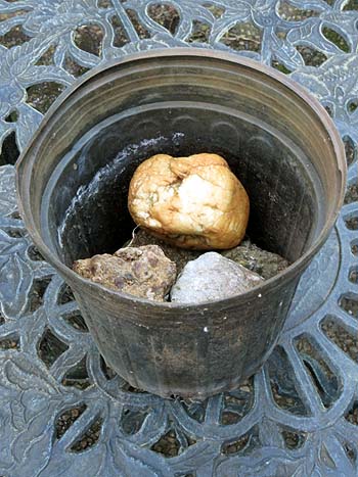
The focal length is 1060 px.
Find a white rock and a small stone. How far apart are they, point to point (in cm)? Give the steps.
White rock: at (212, 280), depth ≈ 74.3 cm
Small stone: at (131, 272), depth ≈ 73.4 cm
Gap in the image plane ≈ 5.7 cm
Depth gap = 74.3 - 73.4 = 0.9 cm
Total distance = √(gap in the image plane² + depth gap²) = √(5.7² + 0.9²) = 5.8 cm
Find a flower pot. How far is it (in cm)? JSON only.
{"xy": [183, 125], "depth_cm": 80.1}
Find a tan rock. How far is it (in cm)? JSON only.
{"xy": [189, 201], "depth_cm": 76.1}
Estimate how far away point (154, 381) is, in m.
0.762
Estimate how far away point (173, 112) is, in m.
0.789
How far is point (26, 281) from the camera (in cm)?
83.6
